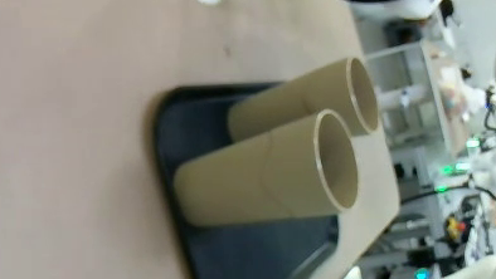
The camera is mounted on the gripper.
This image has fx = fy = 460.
Depth check: which is nearer the camera, the cup @ (296,170) or the black tray @ (248,267)?
Answer: cup
how wide the cup @ (296,170) is in metres? A rough figure will do. Leave out the unit.
Answer: 0.07
Please estimate the real-world length of the cup @ (296,170), taking its longest visible dimension. (Unit: metres) A rough figure will do. Leave out the unit.
Answer: 0.17
